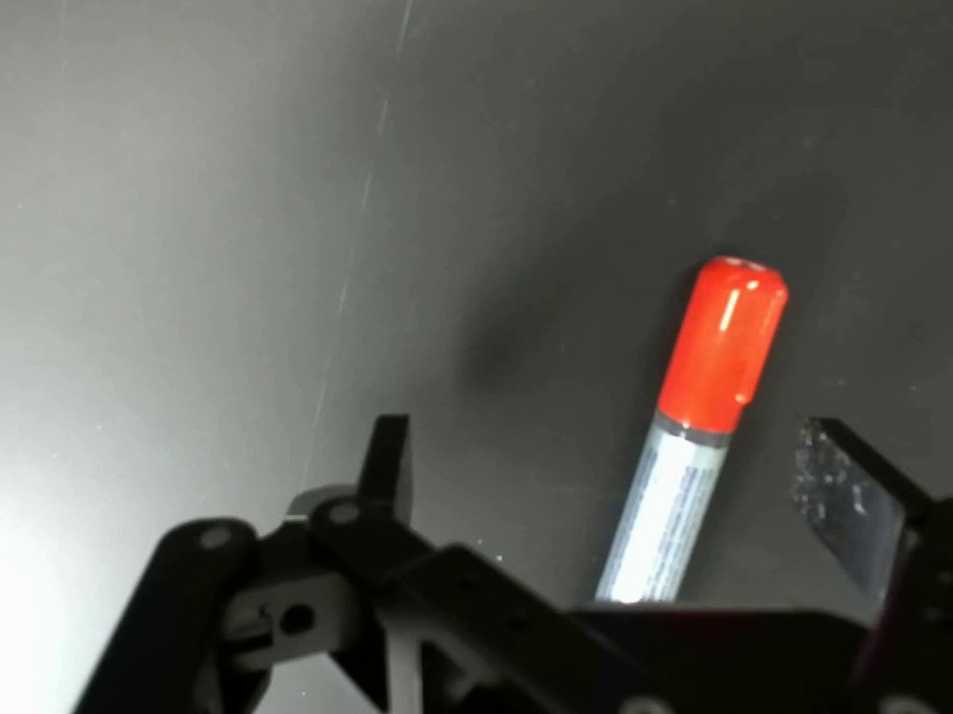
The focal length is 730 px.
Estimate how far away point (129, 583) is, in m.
0.19
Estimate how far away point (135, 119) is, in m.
0.15
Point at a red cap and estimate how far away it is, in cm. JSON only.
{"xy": [741, 290], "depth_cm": 15.4}
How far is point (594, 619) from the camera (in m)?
0.09
